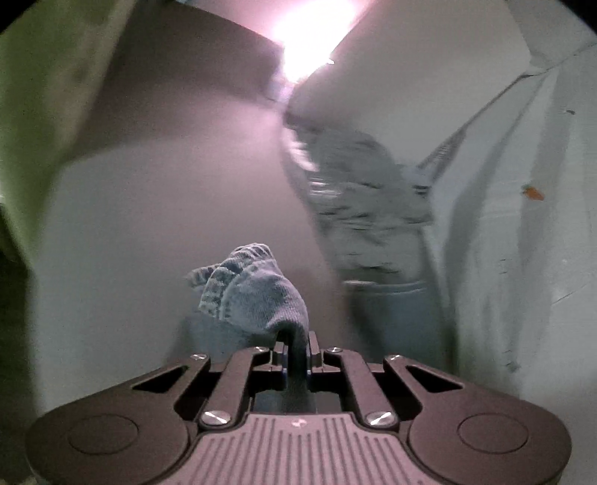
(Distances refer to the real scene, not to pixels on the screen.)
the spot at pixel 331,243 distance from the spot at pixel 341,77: 36.5 cm.
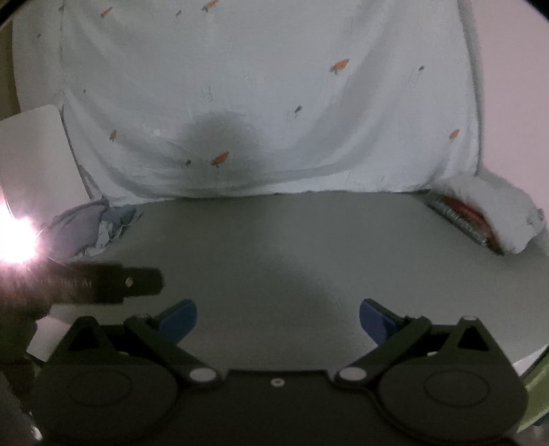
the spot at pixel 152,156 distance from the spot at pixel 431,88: 107.5 cm.
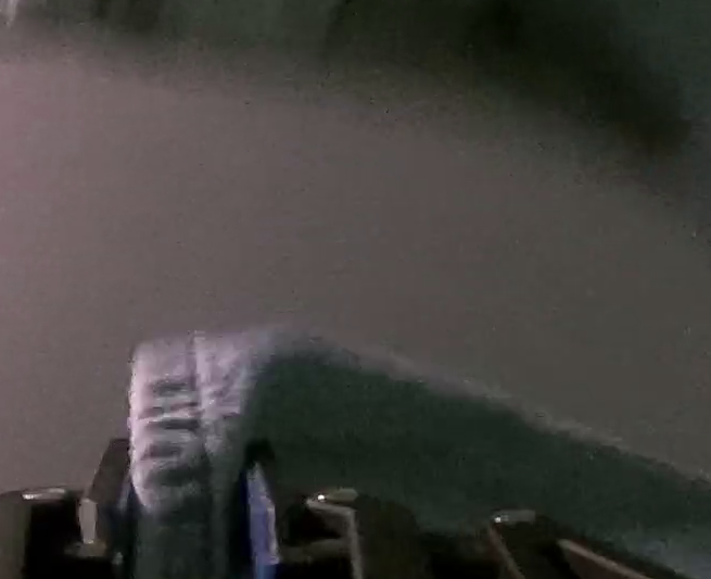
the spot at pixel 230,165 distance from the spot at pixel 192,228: 3.0 cm.
